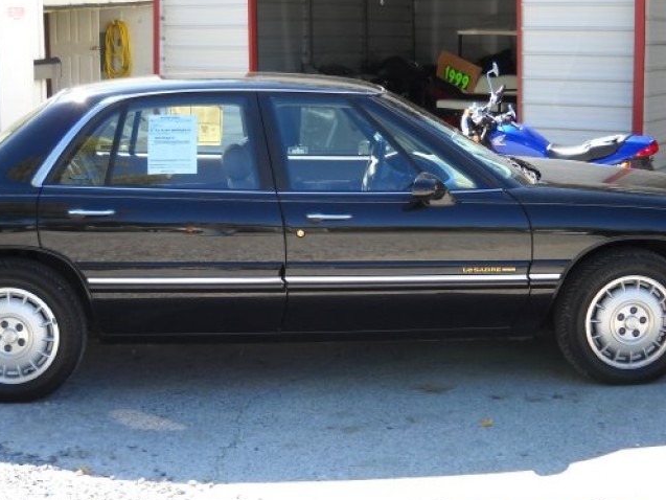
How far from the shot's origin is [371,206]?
637 centimetres

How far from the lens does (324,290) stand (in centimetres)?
637

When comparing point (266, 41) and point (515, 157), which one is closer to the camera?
point (515, 157)

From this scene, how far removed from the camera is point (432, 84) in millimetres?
17400

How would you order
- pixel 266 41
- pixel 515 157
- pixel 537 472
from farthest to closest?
pixel 266 41, pixel 515 157, pixel 537 472

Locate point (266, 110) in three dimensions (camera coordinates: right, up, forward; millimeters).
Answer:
(-323, 673, 6484)

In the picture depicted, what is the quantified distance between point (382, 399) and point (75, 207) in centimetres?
173

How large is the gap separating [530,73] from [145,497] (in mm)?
7639

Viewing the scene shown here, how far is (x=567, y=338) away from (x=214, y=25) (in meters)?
7.76

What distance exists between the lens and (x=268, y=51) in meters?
15.9

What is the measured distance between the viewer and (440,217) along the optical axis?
640 centimetres

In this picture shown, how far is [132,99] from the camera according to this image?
6.45m

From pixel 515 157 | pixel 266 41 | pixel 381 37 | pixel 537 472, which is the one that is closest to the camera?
pixel 537 472

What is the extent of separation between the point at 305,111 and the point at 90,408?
1.75 m

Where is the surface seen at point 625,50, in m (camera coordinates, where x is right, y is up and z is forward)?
(2.50, 1.70, 11.58)

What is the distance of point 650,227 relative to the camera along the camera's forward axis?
21.4 feet

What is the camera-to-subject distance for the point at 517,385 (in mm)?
6765

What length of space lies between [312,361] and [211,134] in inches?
57.0

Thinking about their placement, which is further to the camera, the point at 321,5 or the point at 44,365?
the point at 321,5

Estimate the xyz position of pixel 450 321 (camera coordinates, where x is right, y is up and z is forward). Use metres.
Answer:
(0.56, -0.34, 6.50)

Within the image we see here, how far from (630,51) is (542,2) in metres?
0.92

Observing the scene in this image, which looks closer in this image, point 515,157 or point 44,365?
point 44,365

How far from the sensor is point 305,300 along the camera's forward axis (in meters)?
6.38
